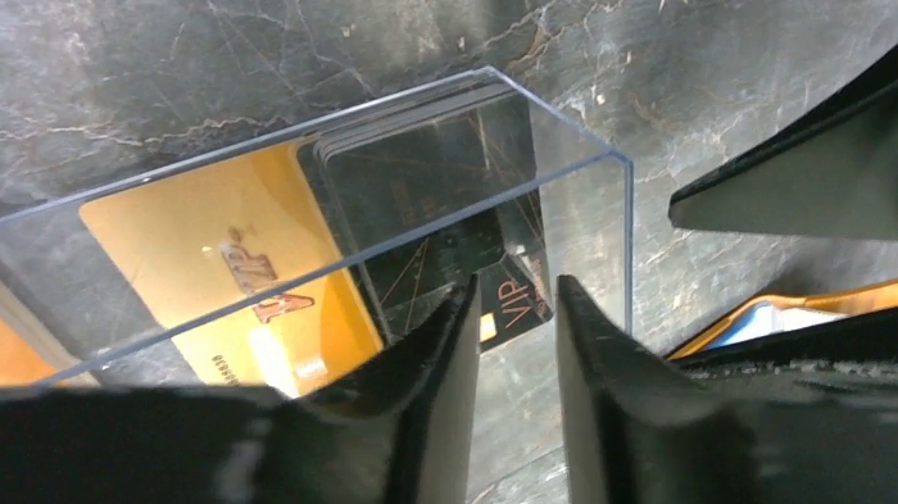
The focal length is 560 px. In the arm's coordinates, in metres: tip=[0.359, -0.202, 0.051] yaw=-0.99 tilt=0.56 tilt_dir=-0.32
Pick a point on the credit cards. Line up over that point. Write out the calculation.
Credit cards: pixel (422, 217)
Where the gripper would land: (486, 246)
Gap right in the image ≈ -0.018 m
Gap up in the image ≈ 0.016 m
Image right, in the arm's axes = (cos(yaw), sin(yaw)) = (cos(-0.99), sin(-0.99)) = (0.549, -0.836)
Image up, in the arm's axes = (-sin(yaw), cos(yaw)) = (0.836, 0.549)
Move = gap right × image right + gap up × image up = -0.018 × (0.549, -0.836) + 0.016 × (0.836, 0.549) = (0.003, 0.024) m
New position = tip + move = (0.359, -0.202) + (0.003, 0.024) = (0.362, -0.178) m
Distance to move = √(0.003² + 0.024²) = 0.024 m
Lined up to begin with (within 0.02 m)? 0.024 ≥ 0.02, so no
